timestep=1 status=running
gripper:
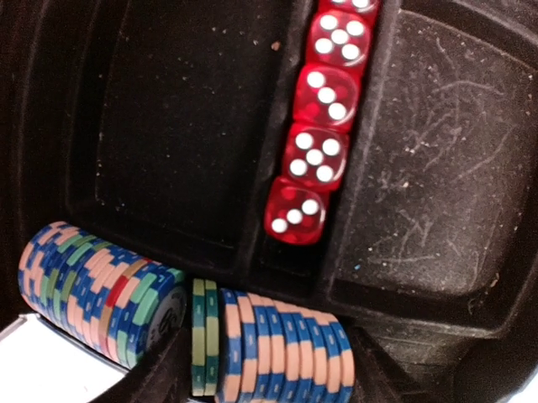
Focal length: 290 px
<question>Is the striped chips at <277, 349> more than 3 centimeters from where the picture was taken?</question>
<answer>yes</answer>
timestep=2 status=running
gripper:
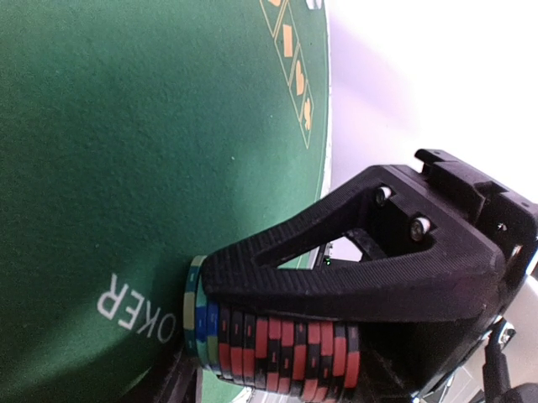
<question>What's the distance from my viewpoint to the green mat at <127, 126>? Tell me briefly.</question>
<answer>Looks like 6.3 centimeters.</answer>
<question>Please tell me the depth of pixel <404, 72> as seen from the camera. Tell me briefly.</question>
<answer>45.7 centimeters from the camera.</answer>
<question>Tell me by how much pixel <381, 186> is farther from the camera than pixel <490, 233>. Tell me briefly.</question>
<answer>3.1 centimeters more distance.</answer>
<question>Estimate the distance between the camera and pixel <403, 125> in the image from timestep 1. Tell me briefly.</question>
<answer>7.9 centimeters.</answer>
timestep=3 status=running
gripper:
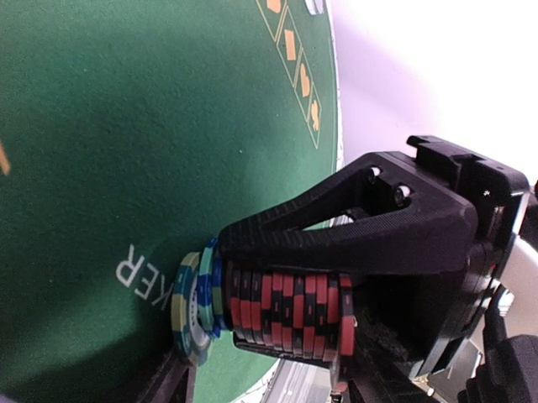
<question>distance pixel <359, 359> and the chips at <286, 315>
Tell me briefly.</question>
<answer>Close to 2.8 centimeters.</answer>
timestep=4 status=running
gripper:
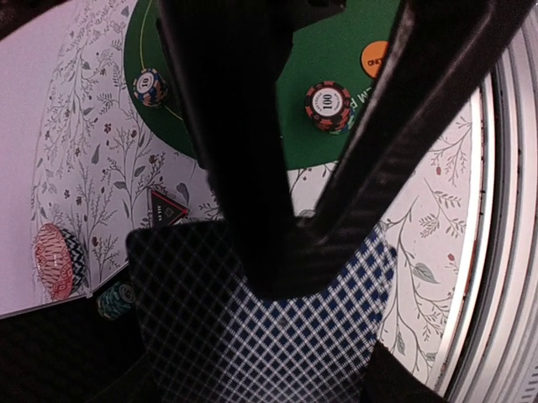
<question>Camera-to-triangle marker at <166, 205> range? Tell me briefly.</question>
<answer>Depth: 33.3 centimeters.</answer>
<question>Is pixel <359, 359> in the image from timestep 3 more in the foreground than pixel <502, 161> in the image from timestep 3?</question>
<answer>yes</answer>
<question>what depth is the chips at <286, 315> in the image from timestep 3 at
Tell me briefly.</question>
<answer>Looks like 8.1 centimeters.</answer>
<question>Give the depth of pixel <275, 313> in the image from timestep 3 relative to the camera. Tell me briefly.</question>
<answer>8.2 centimeters or so.</answer>
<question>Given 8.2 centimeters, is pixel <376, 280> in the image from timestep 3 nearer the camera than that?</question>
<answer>no</answer>
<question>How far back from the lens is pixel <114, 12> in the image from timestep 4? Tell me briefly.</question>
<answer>39.1 centimeters or so.</answer>
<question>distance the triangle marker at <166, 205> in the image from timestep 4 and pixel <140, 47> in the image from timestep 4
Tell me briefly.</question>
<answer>My estimate is 24.6 centimeters.</answer>
